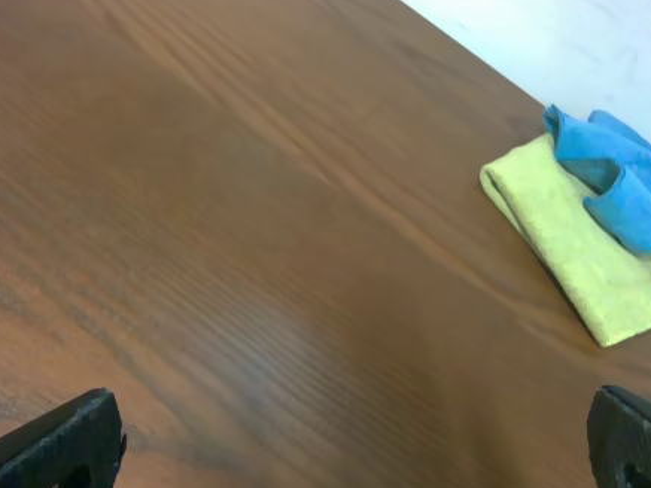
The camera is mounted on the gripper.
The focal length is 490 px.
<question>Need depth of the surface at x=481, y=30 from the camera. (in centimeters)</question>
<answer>Close to 56.4 cm.</answer>
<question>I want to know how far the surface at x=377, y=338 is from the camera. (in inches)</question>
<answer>Close to 10.5 in.</answer>
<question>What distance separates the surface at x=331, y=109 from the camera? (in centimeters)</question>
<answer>It's 37.7 cm away.</answer>
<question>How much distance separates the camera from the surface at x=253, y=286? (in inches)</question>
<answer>Close to 10.1 in.</answer>
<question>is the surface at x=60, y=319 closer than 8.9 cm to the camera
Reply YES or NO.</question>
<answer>NO</answer>
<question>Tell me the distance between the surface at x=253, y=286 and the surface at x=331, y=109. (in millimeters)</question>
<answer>It comes to 181 mm.</answer>
